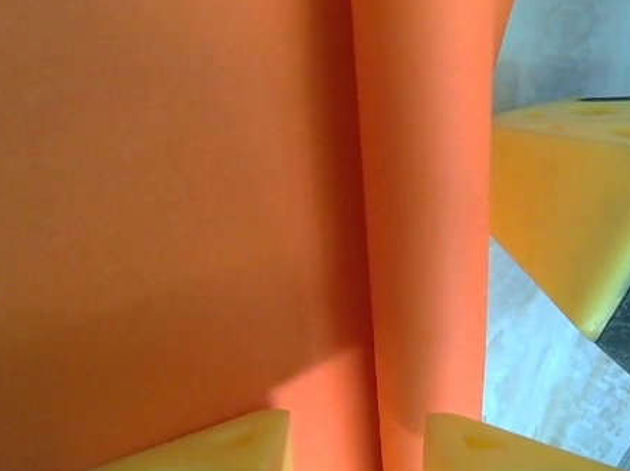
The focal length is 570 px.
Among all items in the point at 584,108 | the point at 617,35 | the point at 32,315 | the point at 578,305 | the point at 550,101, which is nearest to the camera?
the point at 32,315

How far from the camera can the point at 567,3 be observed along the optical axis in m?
0.129

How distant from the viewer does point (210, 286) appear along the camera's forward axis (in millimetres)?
77

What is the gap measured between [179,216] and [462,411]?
0.197ft

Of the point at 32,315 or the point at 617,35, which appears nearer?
the point at 32,315

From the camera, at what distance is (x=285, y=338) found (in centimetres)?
8.9

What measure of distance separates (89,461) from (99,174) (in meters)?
0.036

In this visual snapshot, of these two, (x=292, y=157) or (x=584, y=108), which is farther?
(x=584, y=108)

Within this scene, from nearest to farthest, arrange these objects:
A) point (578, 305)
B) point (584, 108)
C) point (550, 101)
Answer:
point (578, 305) < point (584, 108) < point (550, 101)

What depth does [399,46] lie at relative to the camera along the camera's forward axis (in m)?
0.072

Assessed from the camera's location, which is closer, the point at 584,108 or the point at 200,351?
the point at 200,351

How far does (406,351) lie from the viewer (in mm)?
91

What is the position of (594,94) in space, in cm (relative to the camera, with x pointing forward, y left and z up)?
(16.0, -8.2, 4.2)

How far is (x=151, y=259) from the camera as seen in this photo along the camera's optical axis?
7.0 cm

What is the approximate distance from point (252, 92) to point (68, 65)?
0.074ft

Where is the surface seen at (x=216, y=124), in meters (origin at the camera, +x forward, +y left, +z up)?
(0.071, 0.012, 0.014)

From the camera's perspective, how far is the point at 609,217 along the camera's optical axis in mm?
79

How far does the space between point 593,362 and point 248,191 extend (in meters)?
0.250

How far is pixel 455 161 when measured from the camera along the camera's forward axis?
0.079 meters

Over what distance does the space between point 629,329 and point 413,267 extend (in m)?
0.034

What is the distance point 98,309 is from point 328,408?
0.160 feet

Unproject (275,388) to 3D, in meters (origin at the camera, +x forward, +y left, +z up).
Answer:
(0.091, 0.006, -0.024)

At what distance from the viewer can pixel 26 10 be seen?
0.054 metres
